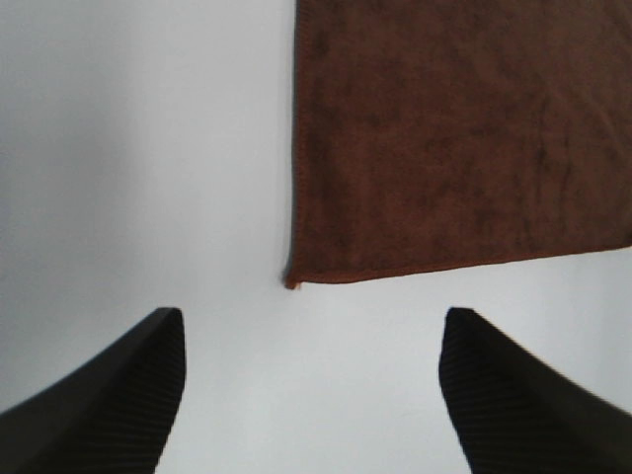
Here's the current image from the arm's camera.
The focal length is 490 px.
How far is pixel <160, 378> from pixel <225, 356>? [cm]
I get 10.5 centimeters.
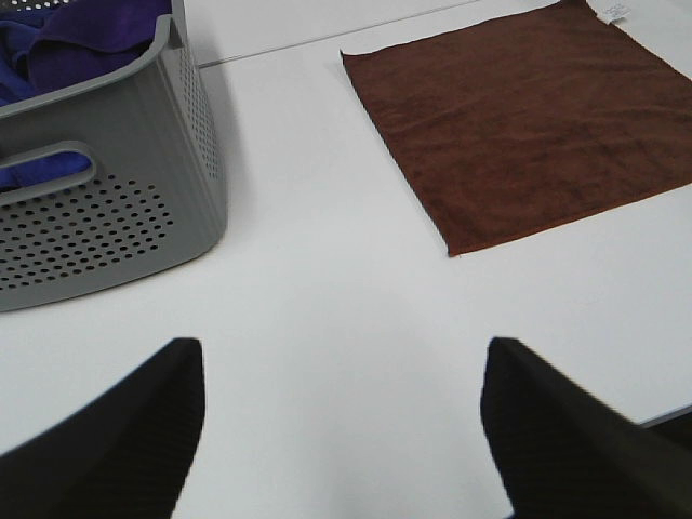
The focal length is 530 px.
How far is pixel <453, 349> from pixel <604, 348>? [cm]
I get 10.6 centimeters.
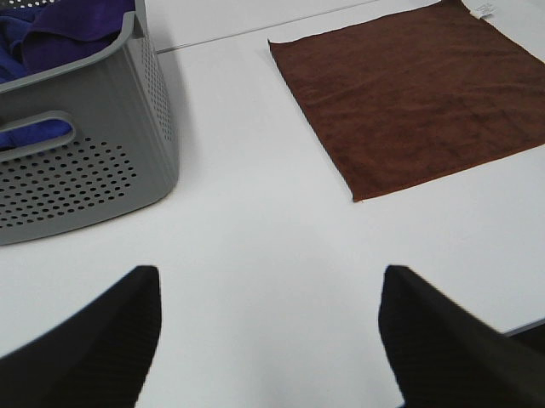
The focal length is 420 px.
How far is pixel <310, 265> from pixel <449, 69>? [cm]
I get 35.9 centimeters.
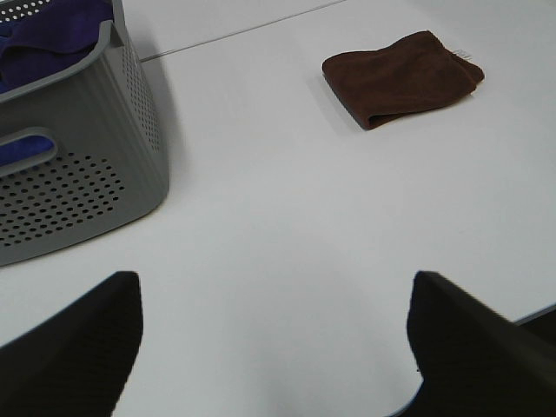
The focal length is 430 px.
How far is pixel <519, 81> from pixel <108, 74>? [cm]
I get 47.6 centimeters.
